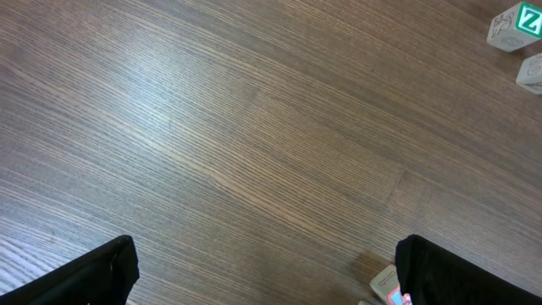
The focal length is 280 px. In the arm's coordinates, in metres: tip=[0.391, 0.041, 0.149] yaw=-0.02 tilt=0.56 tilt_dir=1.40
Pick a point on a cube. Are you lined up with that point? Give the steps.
Cube: at (523, 80)
Where the gripper would land: (253, 206)
Error right in the picture ≈ 0.279 m
Error up in the picture ≈ 0.131 m
Picture right, in the arm's axes = (cos(yaw), sin(yaw)) = (cos(-0.02), sin(-0.02)) = (1.000, -0.020)
Picture up, in the arm's axes = (-sin(yaw), cos(yaw)) = (0.020, 1.000)
Move = error right × picture right + error up × picture up = 0.279 × (1.000, -0.020) + 0.131 × (0.020, 1.000) = (0.282, 0.125) m
New position = tip + move = (0.391, 0.041) + (0.282, 0.125) = (0.673, 0.166) m
Distance to move = √(0.282² + 0.125²) = 0.308 m
Lined up (within 0.02 m)? 0.308 ≥ 0.02, so no
